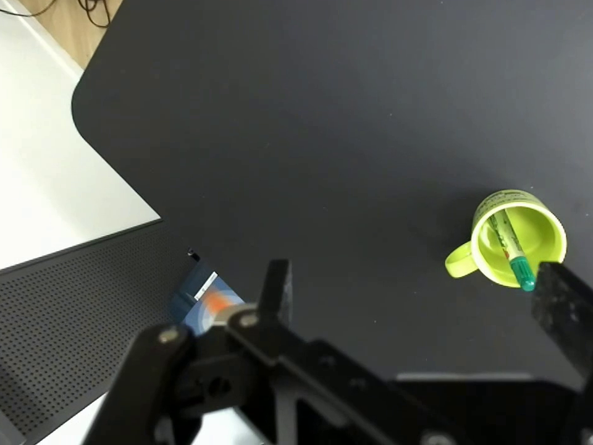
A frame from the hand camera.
How much farther the point at column 22, row 389 is than the point at column 246, row 325 from the camera: 69.4 centimetres.
Straight-line distance, the marker at column 511, row 242 to the point at column 578, row 110: 16.2 centimetres.
In camera coordinates, the marker at column 511, row 242 has a depth of 45.0 centimetres.
Looking through the camera, the point at column 300, row 36 is about 55.9 centimetres away.
Measured from the camera, the point at column 418, row 196 is 54.7 centimetres away.
The point at column 130, row 126 sits 68.0 centimetres from the camera.
Looking at the point at column 578, row 110 and the point at column 128, row 240, what sits nearer the lens is the point at column 578, row 110.
